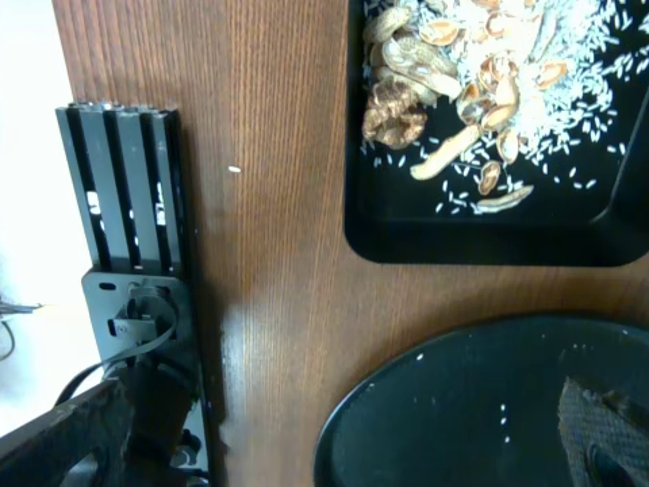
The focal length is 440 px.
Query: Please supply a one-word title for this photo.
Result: Sorting
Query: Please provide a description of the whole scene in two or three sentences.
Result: The photo looks down on a brown wood-grain surface, with a black rectangular tray at the upper right holding white rice-like grains, what appear to be peanuts in their shells, and a wrinkled brown item resembling a walnut. Below it is a dark rounded container with a few small white specks inside, and a black slotted structure with a mounted device and a cable stands along the left side. Dark gripper parts are visible at the lower corners.
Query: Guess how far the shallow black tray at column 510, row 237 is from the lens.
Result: around 28.0 centimetres
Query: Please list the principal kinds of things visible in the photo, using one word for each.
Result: Tray, grains, nuts, container, cable, table, gripper
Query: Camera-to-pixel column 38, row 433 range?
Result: around 7.1 centimetres
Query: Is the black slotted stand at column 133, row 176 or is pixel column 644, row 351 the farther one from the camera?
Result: pixel column 644, row 351
